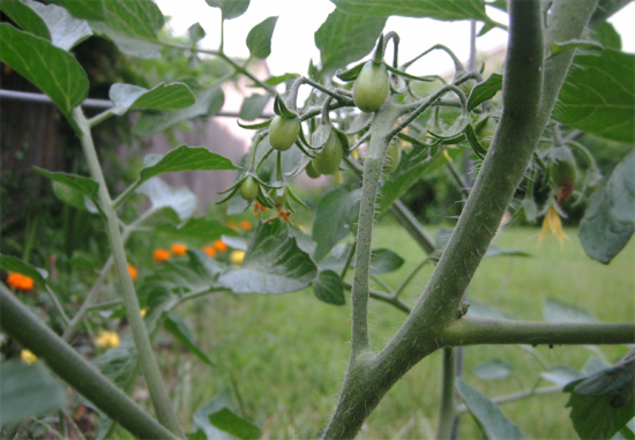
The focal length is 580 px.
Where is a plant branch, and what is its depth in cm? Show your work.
Pixel: (127, 285)
Edges: (76, 107), (178, 435)
Span in pixels = sqrt((178 - 76)**2 + (435 - 107)**2) = 343 px
Real span ~ 18.4 cm
Distance from the camera = focal length * real span / span in pixels = 580 * 18.4 / 343 = 31.1 cm
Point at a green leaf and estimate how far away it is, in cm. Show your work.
Pixel: (184, 162)
Edges: (141, 170), (229, 159)
Span in pixels = sqrt((229 - 141)**2 + (170 - 159)**2) = 89 px
Real span ~ 4.4 cm
Distance from the camera = focal length * real span / span in pixels = 580 * 4.4 / 89 = 28.7 cm
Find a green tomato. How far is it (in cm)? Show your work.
Pixel: (371, 87)
Edges: (365, 111), (376, 65)
Span in pixels = sqrt((376 - 365)**2 + (111 - 65)**2) = 47 px
Real span ~ 1.9 cm
Distance from the camera = focal length * real span / span in pixels = 580 * 1.9 / 47 = 23.4 cm
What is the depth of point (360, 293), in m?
0.230
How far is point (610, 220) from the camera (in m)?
0.283
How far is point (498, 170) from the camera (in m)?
0.220
